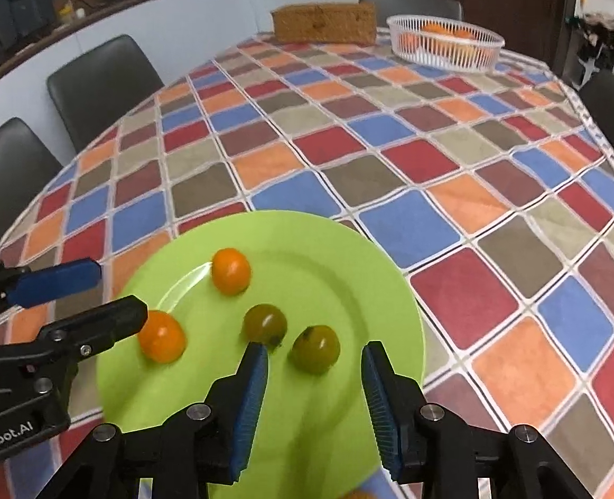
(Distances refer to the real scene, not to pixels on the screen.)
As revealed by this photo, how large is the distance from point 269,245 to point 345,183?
109 mm

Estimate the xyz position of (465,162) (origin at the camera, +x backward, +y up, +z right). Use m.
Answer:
(-0.325, 0.099, 0.176)

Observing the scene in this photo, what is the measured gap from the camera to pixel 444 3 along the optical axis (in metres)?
0.798

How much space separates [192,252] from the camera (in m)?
0.249

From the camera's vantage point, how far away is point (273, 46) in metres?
0.715

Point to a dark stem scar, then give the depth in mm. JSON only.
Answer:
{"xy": [309, 331], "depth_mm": 183}

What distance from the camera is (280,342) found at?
199 millimetres

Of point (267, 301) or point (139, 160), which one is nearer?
point (267, 301)

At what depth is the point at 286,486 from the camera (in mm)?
137

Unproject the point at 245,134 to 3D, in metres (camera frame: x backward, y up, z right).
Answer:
(-0.399, 0.150, -0.079)

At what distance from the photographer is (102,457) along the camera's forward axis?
5.3cm

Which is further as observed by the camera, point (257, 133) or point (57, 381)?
point (257, 133)

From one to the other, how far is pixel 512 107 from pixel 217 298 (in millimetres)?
527

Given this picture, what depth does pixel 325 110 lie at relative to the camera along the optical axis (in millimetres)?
423

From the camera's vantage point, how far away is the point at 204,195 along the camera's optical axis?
1.055 feet

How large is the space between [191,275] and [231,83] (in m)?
0.458

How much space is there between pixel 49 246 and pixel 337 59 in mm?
603

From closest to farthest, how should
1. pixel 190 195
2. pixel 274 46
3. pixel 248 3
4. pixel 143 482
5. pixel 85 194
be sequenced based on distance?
pixel 143 482 < pixel 190 195 < pixel 85 194 < pixel 274 46 < pixel 248 3
